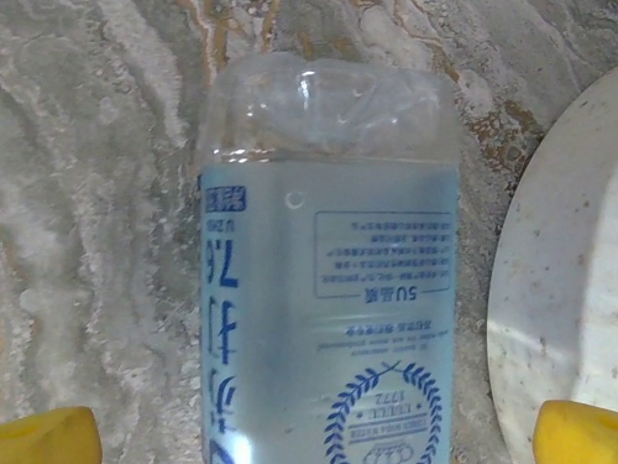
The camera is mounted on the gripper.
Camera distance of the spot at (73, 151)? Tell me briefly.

In this image, the depth of the spot at (73, 151) is roughly 0.131m.

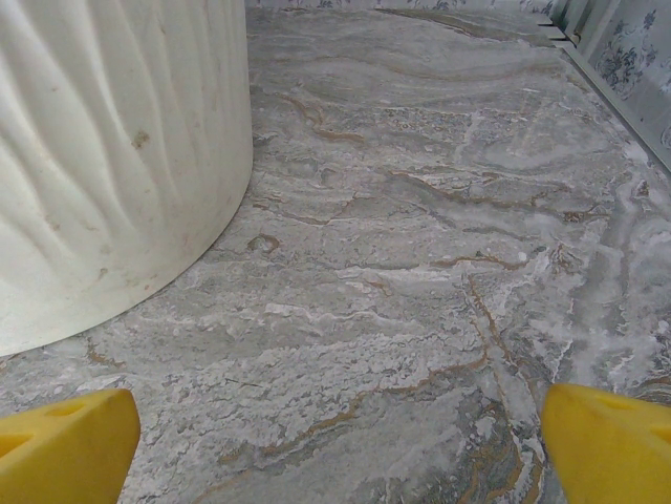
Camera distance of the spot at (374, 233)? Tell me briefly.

In this image, the depth of the spot at (374, 233) is roughly 0.201m.

